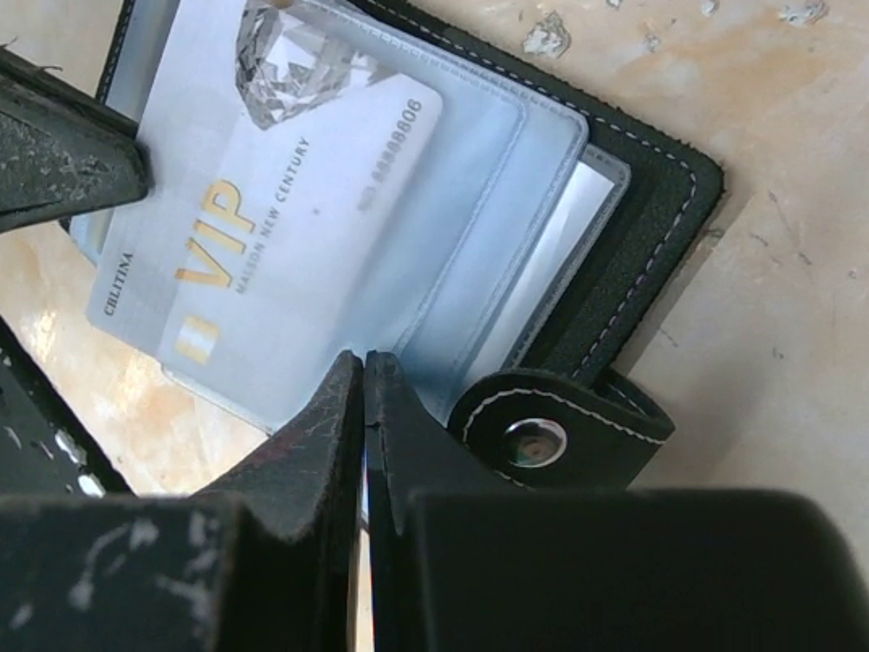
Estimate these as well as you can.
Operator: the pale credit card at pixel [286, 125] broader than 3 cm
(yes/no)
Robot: yes
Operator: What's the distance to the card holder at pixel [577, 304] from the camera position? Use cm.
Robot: 12.7
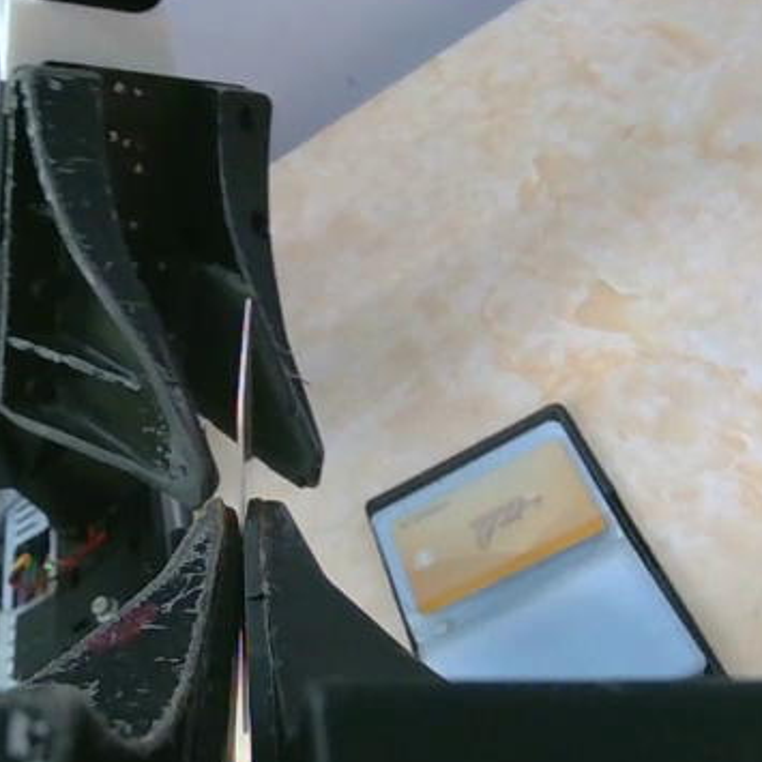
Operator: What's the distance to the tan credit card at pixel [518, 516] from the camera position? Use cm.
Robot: 39.6
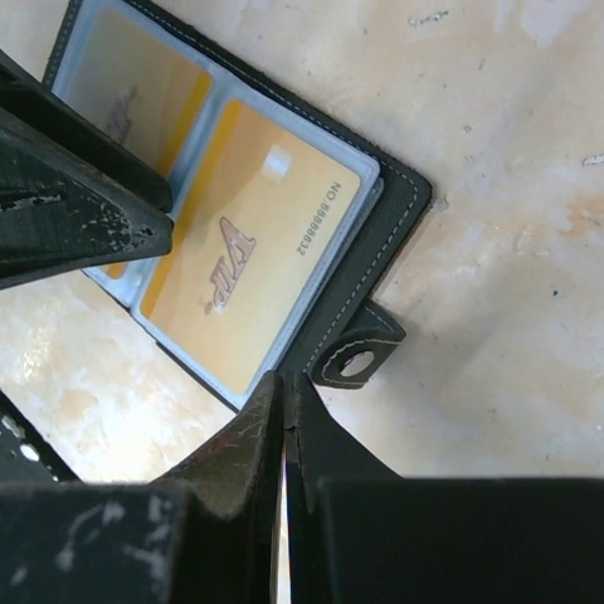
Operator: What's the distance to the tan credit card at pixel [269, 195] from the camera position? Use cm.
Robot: 17.7
